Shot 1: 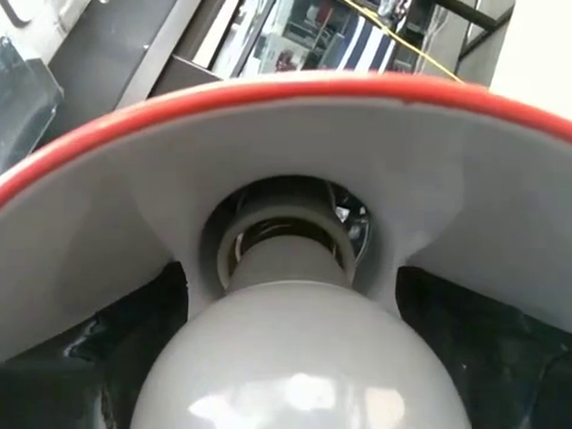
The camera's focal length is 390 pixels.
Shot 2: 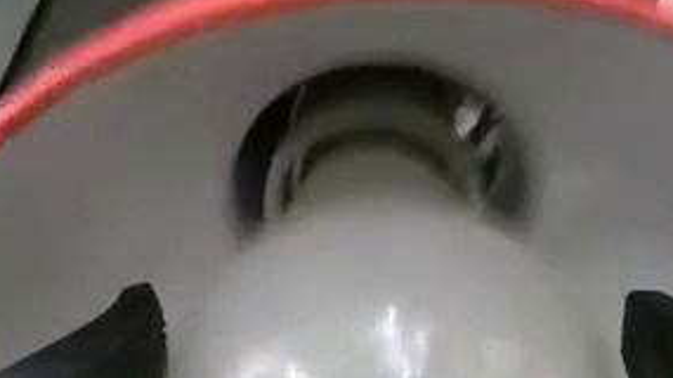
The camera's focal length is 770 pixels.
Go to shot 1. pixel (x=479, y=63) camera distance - 118 inches
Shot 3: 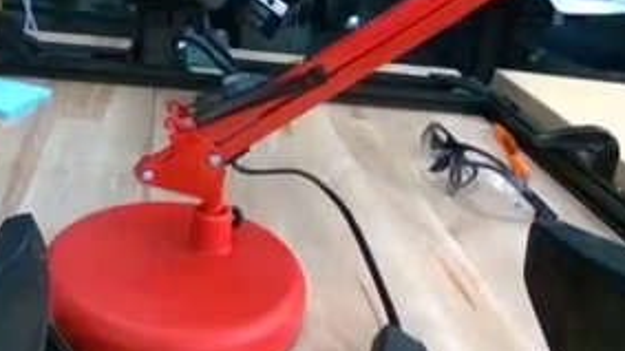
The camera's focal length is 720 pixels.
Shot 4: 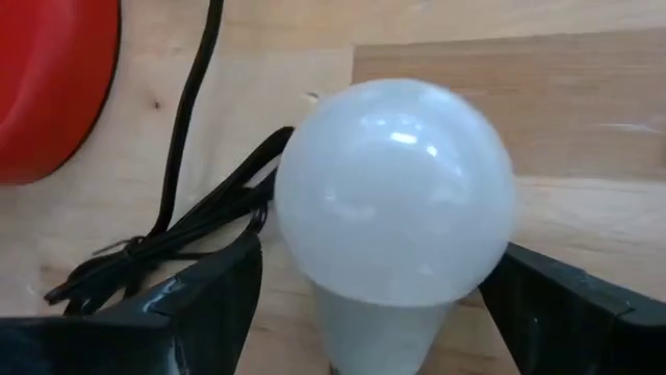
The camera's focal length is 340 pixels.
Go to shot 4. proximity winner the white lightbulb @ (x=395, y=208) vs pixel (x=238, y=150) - The white lightbulb @ (x=395, y=208)
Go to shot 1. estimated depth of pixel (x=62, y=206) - 3 inches
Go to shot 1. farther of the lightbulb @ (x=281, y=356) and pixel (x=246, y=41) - Pixel (x=246, y=41)
